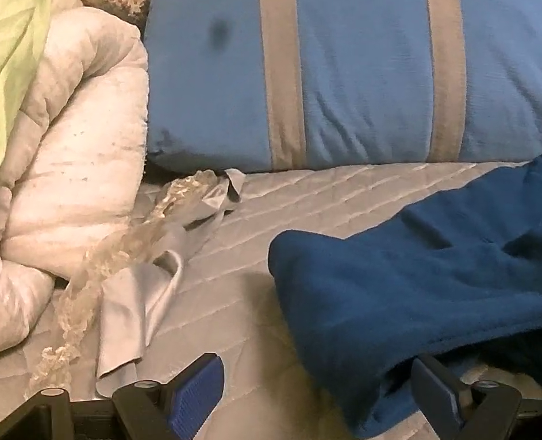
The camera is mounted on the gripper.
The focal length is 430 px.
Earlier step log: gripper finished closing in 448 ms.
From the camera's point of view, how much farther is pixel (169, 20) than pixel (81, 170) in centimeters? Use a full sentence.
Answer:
Pixel (169, 20) is farther from the camera than pixel (81, 170) by 12.3 cm.
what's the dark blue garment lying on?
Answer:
a quilted bed surface
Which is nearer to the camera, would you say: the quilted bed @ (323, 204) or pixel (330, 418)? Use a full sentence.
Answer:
When the quilted bed @ (323, 204) and pixel (330, 418) are compared by distance to the camera, the closer is pixel (330, 418).
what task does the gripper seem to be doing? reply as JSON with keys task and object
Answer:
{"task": "picking up or handling clothing", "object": "dark blue garment"}
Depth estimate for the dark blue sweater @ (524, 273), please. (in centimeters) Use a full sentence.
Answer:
Relative to the camera, the dark blue sweater @ (524, 273) sits at a depth of 23.4 cm.
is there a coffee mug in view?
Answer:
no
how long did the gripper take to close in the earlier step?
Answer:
448 ms
